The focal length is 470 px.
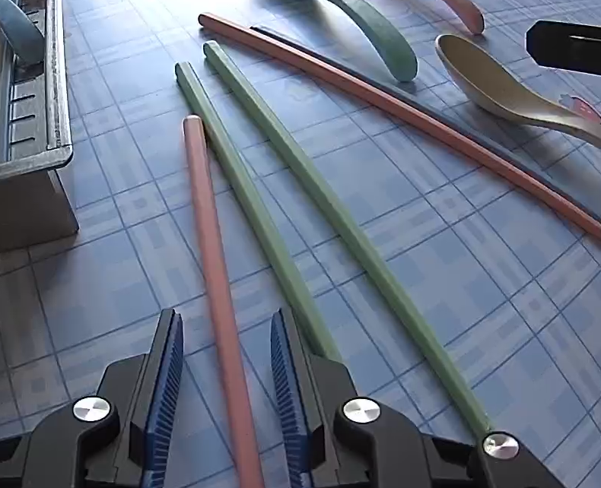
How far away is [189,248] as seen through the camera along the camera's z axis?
14.7 centimetres

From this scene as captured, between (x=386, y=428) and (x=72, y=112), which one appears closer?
(x=386, y=428)

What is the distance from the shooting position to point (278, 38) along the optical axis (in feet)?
0.699

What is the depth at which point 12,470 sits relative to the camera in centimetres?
6.1

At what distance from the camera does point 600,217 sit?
170 mm

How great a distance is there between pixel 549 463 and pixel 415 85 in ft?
0.562

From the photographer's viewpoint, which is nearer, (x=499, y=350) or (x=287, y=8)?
(x=499, y=350)

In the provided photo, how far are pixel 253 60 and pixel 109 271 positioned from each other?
12.6 cm

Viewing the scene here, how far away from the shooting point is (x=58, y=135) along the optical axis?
0.115 metres

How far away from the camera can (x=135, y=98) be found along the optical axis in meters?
0.186

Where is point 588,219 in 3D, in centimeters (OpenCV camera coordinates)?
(12.2, -0.7, 17.0)

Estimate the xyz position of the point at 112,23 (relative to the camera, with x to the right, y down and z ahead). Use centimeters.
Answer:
(-10.1, -12.2, 22.2)

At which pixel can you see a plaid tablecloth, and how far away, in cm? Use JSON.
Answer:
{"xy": [493, 305], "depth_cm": 14.8}

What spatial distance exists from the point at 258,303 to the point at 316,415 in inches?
2.42

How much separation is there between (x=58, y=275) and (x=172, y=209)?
4.5 centimetres

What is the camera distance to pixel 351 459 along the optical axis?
0.072 meters

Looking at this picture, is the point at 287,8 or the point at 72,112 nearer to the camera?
the point at 72,112

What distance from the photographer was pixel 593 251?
0.166 meters
